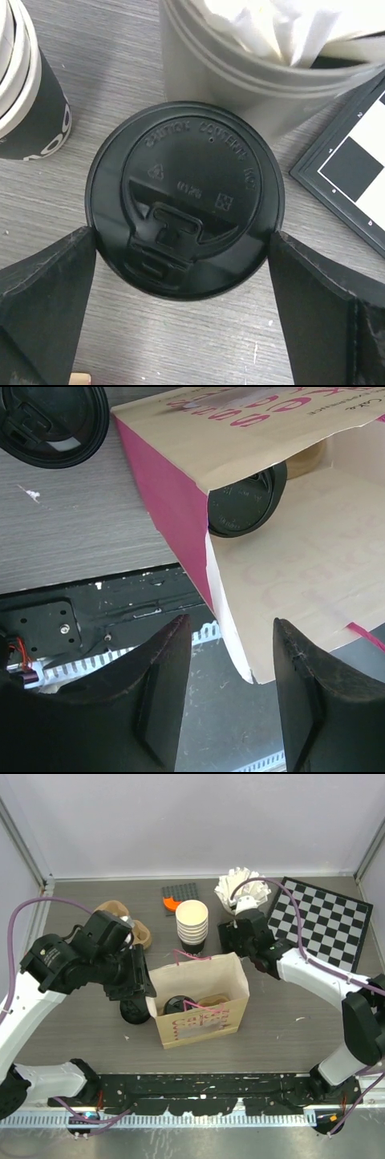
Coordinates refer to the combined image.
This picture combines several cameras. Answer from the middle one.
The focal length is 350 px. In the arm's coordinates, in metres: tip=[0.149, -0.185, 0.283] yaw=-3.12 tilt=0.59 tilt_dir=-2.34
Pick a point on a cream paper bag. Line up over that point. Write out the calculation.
Cream paper bag: pixel (378, 539)
Going straight down, the gripper lands at: (124, 493)
Gap right in the picture ≈ 0.157 m
Gap up in the picture ≈ -0.009 m
Picture right, in the arm's axes = (cos(yaw), sin(yaw)) = (cos(-3.12), sin(-3.12)) = (-1.000, -0.022)
Picture up, in the arm's axes = (-sin(yaw), cos(yaw)) = (0.022, -1.000)
Move = gap right × picture right + gap up × picture up = 0.157 × (-1.000, -0.022) + (-0.009) × (0.022, -1.000) = (-0.157, 0.006) m
Goal = tip + move = (0.149, -0.185) + (-0.157, 0.006) = (-0.008, -0.179) m
Distance to move = √((-0.157)² + 0.006²) = 0.157 m
Lined up already (within 0.02 m)? 0.157 ≥ 0.02, so no
